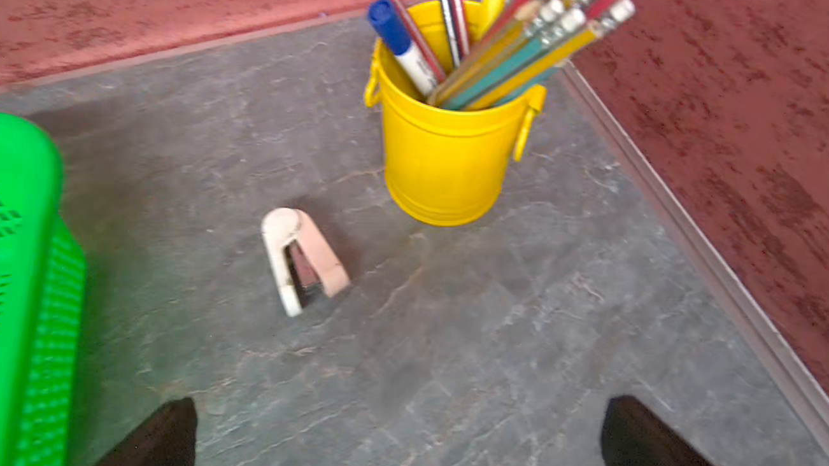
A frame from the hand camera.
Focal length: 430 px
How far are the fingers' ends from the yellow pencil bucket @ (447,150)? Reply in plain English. Measured at the fingertips, my distance to the yellow pencil bucket is 16.9 centimetres.
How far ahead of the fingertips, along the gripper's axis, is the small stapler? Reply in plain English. To be level with the small stapler, the gripper must still advance 16.8 centimetres.
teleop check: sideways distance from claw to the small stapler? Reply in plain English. The side-to-side move that centers the gripper on the small stapler is 6.0 centimetres to the left.
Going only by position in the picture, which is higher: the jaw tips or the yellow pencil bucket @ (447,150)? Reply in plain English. The yellow pencil bucket @ (447,150) is higher in the picture.
